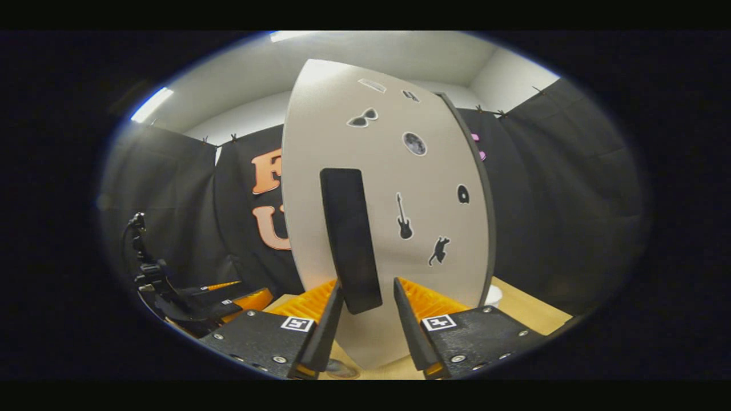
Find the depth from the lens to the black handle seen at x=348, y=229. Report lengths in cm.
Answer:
11.7cm.
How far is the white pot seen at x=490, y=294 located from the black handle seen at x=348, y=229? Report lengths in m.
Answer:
0.342m.
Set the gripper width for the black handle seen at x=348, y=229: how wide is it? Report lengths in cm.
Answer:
2.9cm.
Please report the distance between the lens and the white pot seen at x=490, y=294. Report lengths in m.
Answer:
0.260m.
